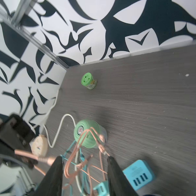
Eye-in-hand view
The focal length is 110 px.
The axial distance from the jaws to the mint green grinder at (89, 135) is 7.8 in.
